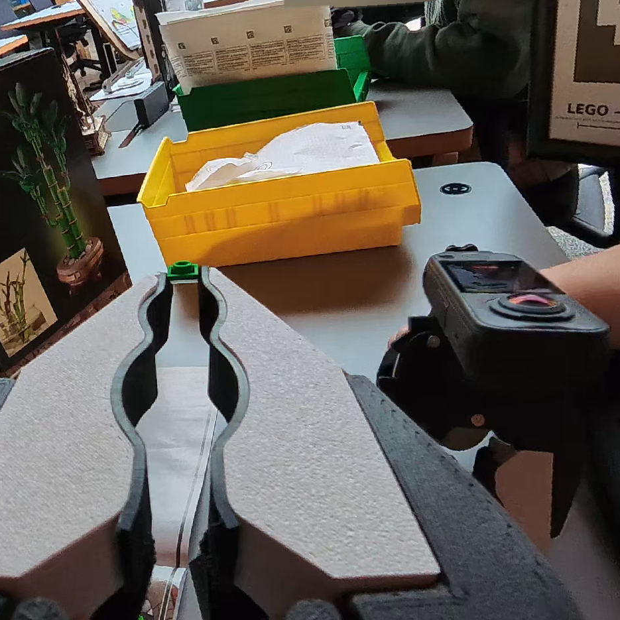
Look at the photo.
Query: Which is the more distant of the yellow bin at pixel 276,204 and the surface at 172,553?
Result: That would be the yellow bin at pixel 276,204.
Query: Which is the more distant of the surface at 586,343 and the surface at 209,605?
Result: That would be the surface at 209,605.
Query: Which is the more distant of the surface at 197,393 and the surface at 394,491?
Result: That would be the surface at 197,393.
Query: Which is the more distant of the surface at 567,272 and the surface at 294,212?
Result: That would be the surface at 294,212.
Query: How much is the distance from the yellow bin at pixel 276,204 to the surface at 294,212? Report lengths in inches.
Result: My estimate is 0.9 inches.
